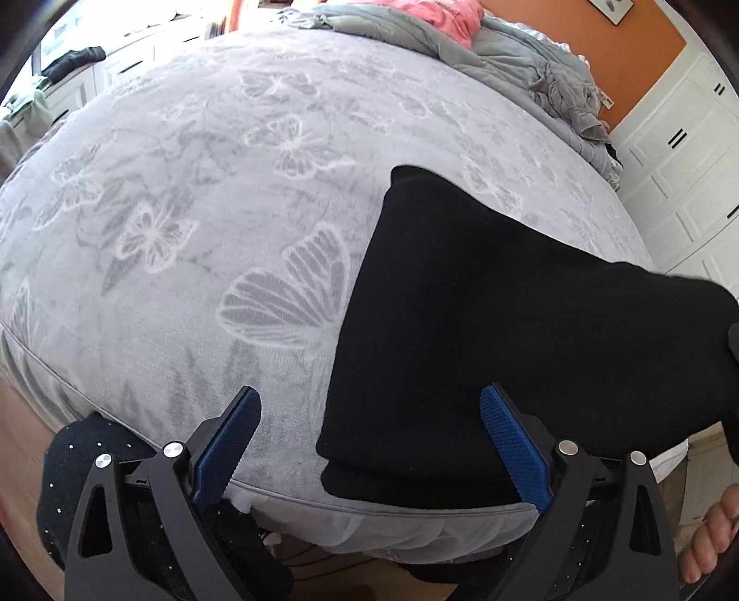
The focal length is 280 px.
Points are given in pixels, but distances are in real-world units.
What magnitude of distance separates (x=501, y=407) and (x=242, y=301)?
15.6 cm

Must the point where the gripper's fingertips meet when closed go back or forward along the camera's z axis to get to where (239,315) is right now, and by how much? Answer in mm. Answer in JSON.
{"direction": "forward", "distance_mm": 34}

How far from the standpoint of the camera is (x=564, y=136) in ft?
2.92

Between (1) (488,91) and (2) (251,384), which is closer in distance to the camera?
(2) (251,384)

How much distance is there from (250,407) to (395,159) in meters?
0.29

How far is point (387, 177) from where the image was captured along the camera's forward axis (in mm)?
269

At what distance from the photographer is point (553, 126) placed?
0.88 meters

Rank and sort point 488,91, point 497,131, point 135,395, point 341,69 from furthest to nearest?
point 488,91, point 497,131, point 341,69, point 135,395

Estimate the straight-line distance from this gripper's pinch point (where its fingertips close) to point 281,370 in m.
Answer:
0.06

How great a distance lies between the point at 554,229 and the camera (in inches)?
14.53

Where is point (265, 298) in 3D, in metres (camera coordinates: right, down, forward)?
(-0.067, -0.008, 0.175)

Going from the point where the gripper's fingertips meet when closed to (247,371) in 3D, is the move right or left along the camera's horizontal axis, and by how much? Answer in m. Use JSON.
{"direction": "left", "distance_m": 0.071}

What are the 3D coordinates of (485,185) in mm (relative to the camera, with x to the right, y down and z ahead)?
(156, -170, 340)

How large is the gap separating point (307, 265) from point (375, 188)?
0.11 meters

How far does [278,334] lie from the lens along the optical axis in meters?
0.17

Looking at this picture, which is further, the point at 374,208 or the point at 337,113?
the point at 337,113

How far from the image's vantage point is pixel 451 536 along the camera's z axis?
154mm

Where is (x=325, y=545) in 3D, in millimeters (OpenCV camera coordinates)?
(-28, 147, 134)

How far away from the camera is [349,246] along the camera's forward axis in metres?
0.22

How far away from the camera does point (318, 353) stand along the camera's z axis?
0.17m

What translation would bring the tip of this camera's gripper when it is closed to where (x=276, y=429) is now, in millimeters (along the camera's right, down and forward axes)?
(-53, 32, 16)

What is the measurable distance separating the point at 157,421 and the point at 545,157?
2.846 feet

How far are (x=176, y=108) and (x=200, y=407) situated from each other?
13.73 inches

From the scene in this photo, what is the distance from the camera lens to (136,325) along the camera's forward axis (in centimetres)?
13.5

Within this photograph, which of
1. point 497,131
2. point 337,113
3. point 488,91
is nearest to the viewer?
point 337,113

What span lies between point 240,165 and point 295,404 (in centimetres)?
20.7
